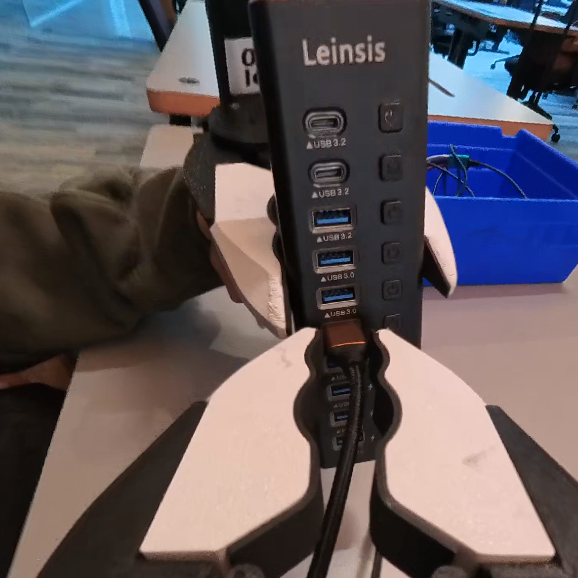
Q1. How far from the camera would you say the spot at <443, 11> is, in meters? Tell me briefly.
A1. From where the picture was taken, the spot at <443, 11> is about 3.657 m away.

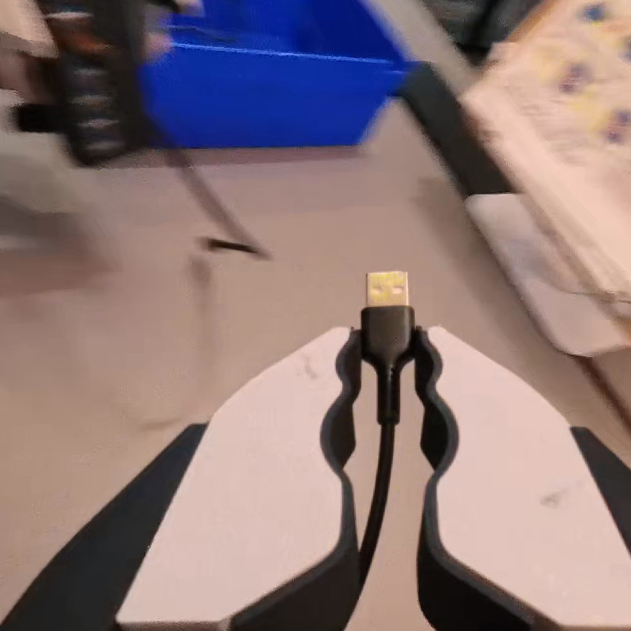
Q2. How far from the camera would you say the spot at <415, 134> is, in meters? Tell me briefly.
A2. From where the picture was taken, the spot at <415, 134> is about 0.651 m away.

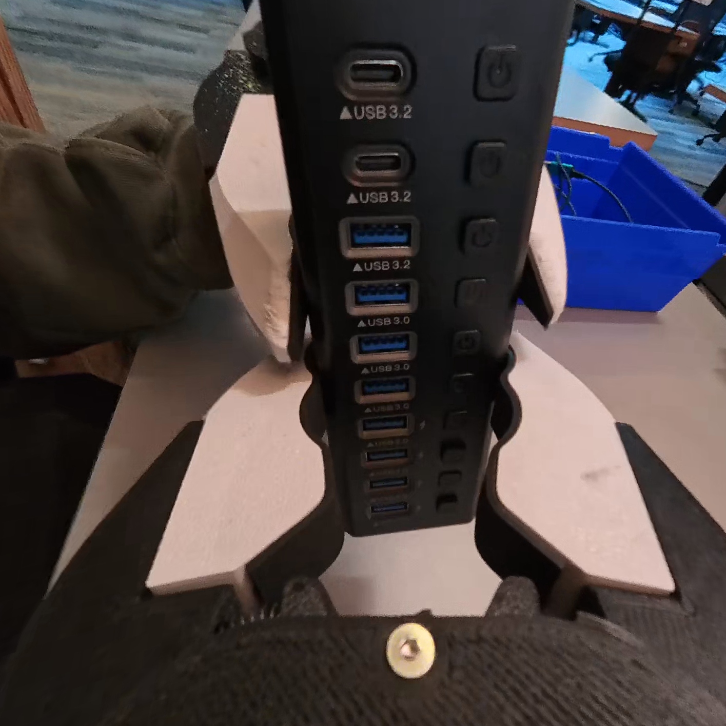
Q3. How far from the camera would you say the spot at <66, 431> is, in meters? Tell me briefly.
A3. From where the picture was taken, the spot at <66, 431> is about 0.293 m away.

